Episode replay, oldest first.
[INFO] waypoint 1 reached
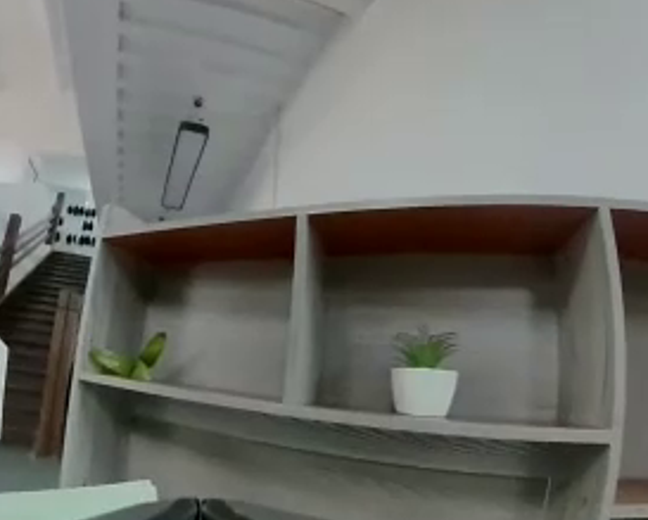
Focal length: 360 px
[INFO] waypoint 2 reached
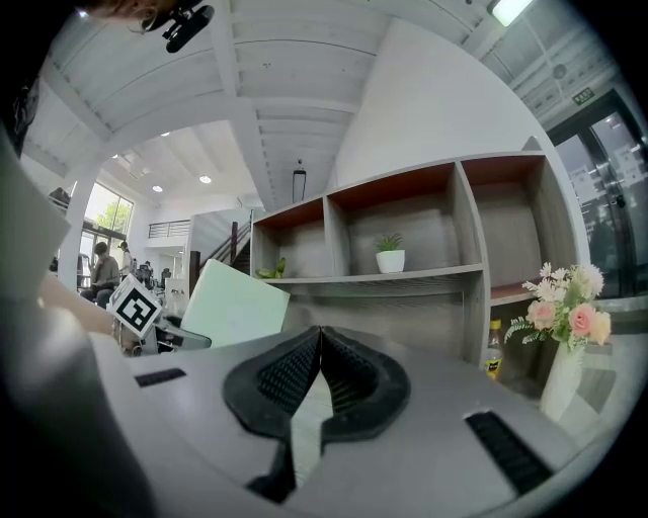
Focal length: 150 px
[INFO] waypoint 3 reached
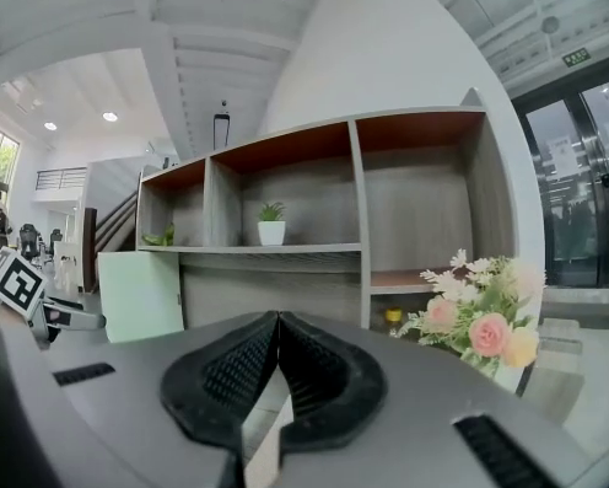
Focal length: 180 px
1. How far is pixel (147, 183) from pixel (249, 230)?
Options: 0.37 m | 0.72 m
0.37 m
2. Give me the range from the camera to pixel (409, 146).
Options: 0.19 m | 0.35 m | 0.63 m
0.35 m
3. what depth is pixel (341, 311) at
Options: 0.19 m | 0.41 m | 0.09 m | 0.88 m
0.41 m
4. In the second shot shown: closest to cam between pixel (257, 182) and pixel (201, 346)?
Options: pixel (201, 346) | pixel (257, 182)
pixel (201, 346)
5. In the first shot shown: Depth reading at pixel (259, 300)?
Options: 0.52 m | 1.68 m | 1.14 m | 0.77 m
0.52 m
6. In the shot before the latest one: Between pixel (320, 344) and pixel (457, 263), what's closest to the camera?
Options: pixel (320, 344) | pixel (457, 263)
pixel (320, 344)
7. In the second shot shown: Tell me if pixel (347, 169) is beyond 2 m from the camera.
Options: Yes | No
No
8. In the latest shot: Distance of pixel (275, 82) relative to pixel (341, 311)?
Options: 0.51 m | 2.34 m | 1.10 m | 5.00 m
2.34 m
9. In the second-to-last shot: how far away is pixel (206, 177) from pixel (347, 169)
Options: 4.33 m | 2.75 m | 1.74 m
4.33 m
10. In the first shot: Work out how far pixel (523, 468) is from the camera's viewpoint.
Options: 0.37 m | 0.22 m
0.37 m
